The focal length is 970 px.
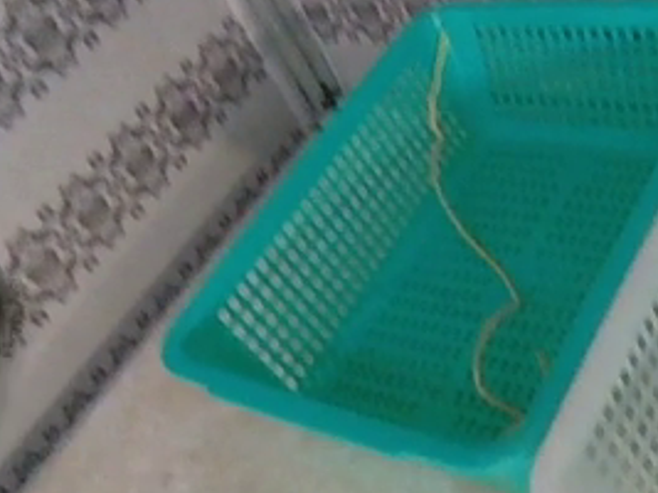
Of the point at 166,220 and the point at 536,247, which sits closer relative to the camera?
the point at 536,247

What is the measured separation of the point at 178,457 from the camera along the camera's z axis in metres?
0.679

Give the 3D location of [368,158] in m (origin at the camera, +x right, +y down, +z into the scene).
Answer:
(0.029, -0.061, 0.687)

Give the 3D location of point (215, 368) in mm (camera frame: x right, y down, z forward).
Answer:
(-63, 69, 563)

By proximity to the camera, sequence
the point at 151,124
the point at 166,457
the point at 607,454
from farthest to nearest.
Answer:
the point at 151,124 → the point at 166,457 → the point at 607,454

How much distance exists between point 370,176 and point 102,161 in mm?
251

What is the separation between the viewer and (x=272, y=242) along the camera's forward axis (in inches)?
25.11

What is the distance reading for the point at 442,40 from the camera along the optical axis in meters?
0.720

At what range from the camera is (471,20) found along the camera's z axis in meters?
0.709

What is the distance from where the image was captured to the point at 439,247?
2.281ft

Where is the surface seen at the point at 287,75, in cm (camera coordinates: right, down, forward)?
(-3.8, -16.2, 93.4)

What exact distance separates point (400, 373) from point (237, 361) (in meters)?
0.104

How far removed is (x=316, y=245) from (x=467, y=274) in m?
0.105

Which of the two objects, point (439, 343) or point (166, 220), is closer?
point (439, 343)

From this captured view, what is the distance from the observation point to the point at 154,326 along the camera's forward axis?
2.886ft

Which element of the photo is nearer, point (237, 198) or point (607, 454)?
point (607, 454)

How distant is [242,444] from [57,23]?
0.355 m

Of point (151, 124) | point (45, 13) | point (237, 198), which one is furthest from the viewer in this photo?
point (237, 198)

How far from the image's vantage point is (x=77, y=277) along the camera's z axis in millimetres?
820

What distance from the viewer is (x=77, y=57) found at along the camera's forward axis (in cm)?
78.9

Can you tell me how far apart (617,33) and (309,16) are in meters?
0.345

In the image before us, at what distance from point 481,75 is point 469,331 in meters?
0.215

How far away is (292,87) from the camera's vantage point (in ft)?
3.093
